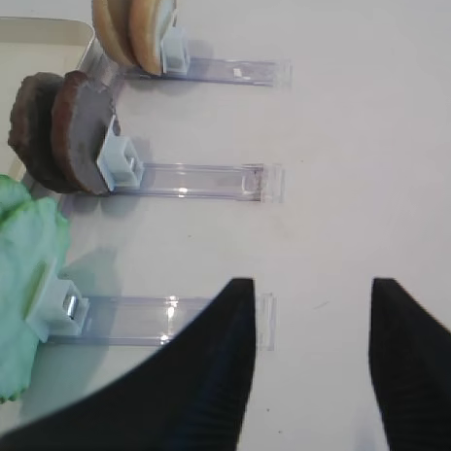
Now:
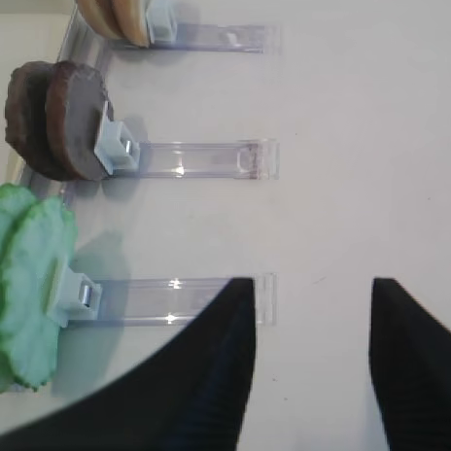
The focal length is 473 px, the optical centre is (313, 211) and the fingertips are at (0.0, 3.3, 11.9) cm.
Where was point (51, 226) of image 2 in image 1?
[42, 226]
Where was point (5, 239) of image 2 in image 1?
out of view
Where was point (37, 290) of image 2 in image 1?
[19, 290]
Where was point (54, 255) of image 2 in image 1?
[43, 258]
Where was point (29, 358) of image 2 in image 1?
[1, 364]
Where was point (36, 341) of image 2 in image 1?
[11, 348]
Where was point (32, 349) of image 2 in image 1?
[5, 355]
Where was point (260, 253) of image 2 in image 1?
[260, 273]
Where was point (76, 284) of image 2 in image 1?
[62, 291]
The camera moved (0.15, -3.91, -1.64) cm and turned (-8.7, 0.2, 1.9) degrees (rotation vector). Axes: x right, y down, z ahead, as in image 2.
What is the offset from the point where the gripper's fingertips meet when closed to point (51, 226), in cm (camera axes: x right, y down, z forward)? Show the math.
Same point in image 1: (42, 226)
Lens distortion: small
With the camera's turn undone = (42, 226) rotated by (8.7, -0.2, -1.9) degrees = (38, 163)
Disparity in y = 163 - 226 = -63 px
Pixels from centre = 163 - 211 = -48 px
Depth = (focal length × move down - pixels from centre × move ahead) / disparity = (473 × (-3.91) - (-48) × (-1.64)) / (-63) = (-1849.43 - 78.72) / (-63) = -1928.15 / (-63) = 30.6 cm
Right of the camera ≈ -16.8 cm
Down from the camera ≈ 1.0 cm
From the fingertips = (right, down, depth) - fingertips = (-16.8, 1.0, 30.6) - (0.0, 3.3, 11.9) = (-16.8, -2.3, 18.7) cm
Is that point where the fingertips would close? no
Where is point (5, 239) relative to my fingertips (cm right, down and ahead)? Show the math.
Same point in image 1: out of view, so can't triangulate
Depth ≈ 26.4 cm
Right of the camera ≈ -17.0 cm
Down from the camera ≈ 1.5 cm
From the fingertips = (right, down, depth) - fingertips = (-17.0, 1.5, 26.4) - (0.0, 3.3, 11.9) = (-17.0, -1.8, 14.5) cm
Is that point where the fingertips would close? no
